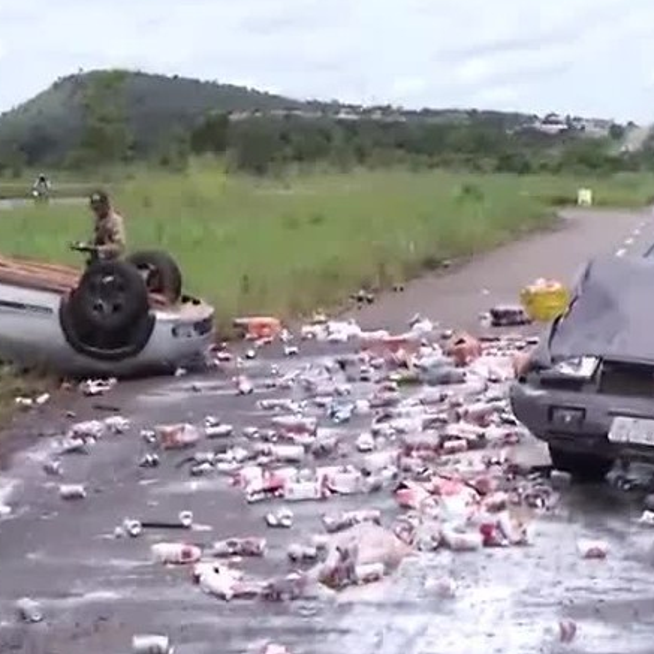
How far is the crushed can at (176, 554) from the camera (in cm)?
778.1
